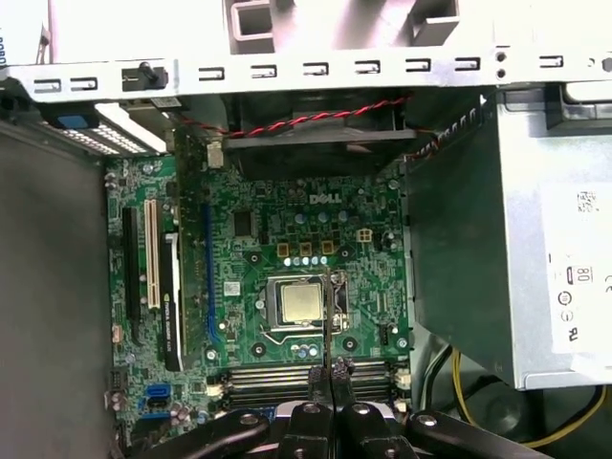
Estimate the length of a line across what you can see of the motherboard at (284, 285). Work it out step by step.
Actual size ≈ 24.3 cm
Edge pixels: (111, 287), (405, 284)
Apparent size = √((405 − 111)² + (287 − 284)²) = 294 px
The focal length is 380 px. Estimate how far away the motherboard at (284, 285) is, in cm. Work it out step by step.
Distance = focal length × actual size / apparent size = 380 × 24.3 / 294 = 31.4 cm
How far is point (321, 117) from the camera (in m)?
0.17
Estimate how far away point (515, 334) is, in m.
0.17
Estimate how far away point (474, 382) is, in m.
0.32
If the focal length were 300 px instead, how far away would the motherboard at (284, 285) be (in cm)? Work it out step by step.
Distance = focal length × actual size / apparent size = 300 × 24.3 / 294 = 24.8 cm
